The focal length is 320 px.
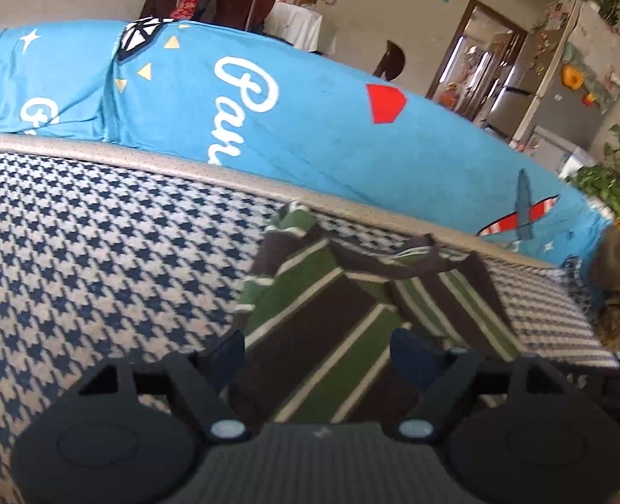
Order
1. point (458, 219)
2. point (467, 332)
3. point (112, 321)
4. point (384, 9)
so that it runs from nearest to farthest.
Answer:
point (112, 321) → point (467, 332) → point (458, 219) → point (384, 9)

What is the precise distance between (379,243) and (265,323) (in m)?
0.191

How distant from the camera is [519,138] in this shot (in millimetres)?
1612

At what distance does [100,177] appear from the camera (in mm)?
284

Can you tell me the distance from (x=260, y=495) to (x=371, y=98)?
1.314 feet

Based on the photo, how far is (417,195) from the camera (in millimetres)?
412

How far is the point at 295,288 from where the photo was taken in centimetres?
24.5

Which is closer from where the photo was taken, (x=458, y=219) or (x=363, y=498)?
(x=363, y=498)

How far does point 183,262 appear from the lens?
0.244 m

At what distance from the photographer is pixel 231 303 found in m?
0.232

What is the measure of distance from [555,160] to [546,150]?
0.144 metres

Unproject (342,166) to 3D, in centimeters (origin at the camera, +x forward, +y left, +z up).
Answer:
(38.3, -4.0, 10.6)

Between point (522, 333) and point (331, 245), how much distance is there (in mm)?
257

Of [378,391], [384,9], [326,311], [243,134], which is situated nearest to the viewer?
[378,391]

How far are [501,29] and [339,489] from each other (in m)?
4.970

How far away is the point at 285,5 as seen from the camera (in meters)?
1.364

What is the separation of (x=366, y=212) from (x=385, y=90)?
0.534 feet

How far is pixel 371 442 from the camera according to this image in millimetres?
53

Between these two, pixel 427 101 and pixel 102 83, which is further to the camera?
pixel 427 101

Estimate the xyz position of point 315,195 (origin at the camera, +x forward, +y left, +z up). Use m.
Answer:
(0.376, -0.006, 0.068)

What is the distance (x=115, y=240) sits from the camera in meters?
0.235

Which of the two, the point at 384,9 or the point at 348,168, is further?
the point at 384,9

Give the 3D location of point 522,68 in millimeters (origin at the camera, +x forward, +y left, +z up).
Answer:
(1626, -1516, 1343)
